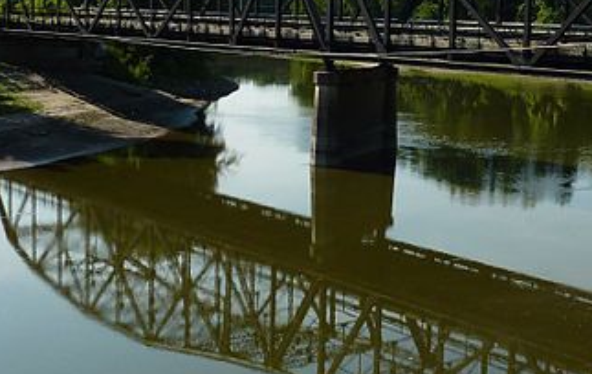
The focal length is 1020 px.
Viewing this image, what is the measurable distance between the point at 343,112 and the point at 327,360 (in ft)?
77.2

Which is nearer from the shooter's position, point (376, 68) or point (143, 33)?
point (376, 68)

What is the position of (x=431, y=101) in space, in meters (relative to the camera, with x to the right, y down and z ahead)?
(9.43, -5.94, 70.57)

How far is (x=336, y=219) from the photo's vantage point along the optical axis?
35796 millimetres

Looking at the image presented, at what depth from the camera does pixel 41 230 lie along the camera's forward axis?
35370mm

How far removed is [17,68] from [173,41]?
1367 centimetres

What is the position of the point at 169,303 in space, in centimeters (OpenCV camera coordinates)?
(-315, 295, 2698)

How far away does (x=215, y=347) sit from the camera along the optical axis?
22990 millimetres

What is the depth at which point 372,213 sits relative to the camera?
36.3 meters

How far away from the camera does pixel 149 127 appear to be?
56380mm

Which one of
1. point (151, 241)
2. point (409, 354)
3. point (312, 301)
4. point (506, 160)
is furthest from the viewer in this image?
point (506, 160)

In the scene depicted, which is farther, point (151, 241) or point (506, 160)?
point (506, 160)

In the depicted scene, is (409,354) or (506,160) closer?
(409,354)

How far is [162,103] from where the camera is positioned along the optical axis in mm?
63260

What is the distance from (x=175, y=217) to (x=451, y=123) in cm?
2668

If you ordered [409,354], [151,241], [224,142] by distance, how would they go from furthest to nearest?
[224,142] > [151,241] > [409,354]

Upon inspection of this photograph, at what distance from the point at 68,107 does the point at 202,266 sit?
2889cm

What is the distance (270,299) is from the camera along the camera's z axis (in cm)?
2712

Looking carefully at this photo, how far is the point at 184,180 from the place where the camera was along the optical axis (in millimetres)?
43178

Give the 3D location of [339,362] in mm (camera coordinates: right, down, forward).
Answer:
(958, 3692, 21885)

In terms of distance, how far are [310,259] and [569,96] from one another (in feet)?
156

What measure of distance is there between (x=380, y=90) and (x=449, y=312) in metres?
23.6

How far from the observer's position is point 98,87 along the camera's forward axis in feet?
209
